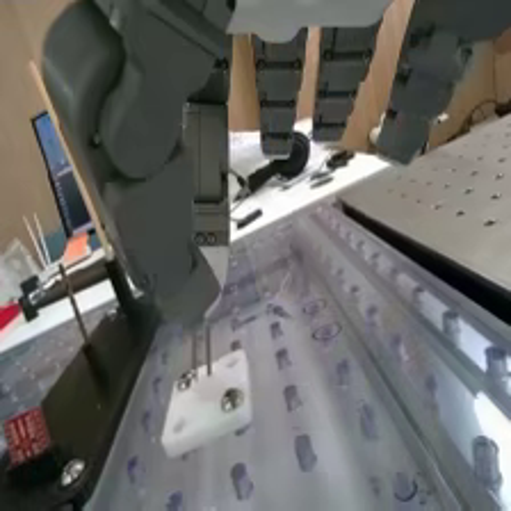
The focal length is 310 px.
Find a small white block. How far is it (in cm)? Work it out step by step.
Position in the image: (195, 418)
Edge pixels: (165, 422), (250, 384)
Size in pixels = √((250 - 165)² + (422 - 384)²) = 93 px
Real size ≈ 4.1 cm
Depth = focal length × real size / size in pixels = 310 × 4.1 / 93 = 13.7 cm
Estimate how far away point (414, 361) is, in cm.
12.6
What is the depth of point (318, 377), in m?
0.140
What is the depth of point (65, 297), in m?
0.822
